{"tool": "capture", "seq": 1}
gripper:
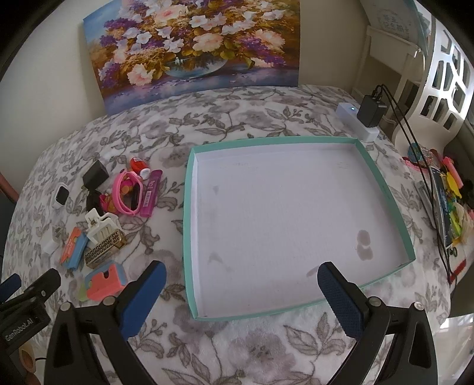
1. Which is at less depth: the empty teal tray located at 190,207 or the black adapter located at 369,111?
the empty teal tray
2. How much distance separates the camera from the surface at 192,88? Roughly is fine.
41 centimeters
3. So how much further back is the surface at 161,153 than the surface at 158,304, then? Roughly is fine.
12 centimeters
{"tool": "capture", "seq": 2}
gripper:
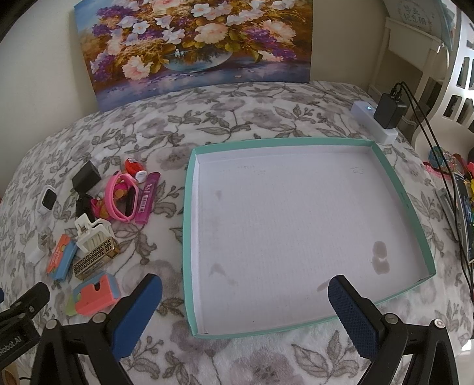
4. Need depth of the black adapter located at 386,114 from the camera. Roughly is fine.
28 centimeters
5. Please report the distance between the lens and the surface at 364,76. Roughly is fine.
48 centimeters
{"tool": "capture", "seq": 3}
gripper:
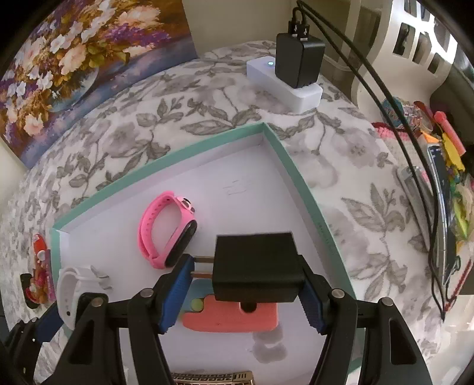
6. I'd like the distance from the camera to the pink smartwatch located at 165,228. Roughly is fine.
16 centimeters
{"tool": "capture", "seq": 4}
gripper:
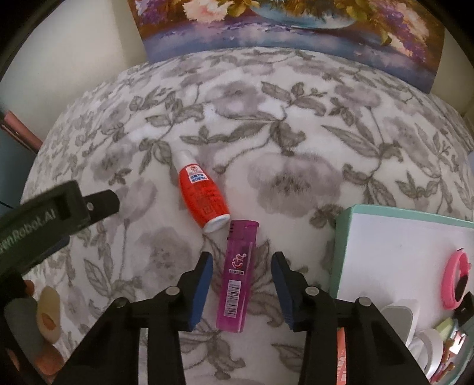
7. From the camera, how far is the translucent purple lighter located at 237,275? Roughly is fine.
12 centimeters
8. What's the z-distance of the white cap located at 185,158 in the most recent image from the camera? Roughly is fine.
14 centimeters
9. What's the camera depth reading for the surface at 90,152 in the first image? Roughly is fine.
33 centimeters
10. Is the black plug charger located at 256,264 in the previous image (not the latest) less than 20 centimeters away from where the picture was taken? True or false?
true
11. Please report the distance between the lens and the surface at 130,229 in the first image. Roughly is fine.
23 centimeters
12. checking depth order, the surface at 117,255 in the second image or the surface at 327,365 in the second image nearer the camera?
the surface at 327,365 in the second image
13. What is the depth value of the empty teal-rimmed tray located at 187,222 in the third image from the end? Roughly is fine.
21 centimeters
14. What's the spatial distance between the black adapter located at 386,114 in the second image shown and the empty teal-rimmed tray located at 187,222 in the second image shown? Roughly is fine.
39 centimeters
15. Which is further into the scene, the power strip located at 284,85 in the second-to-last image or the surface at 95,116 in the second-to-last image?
the surface at 95,116 in the second-to-last image
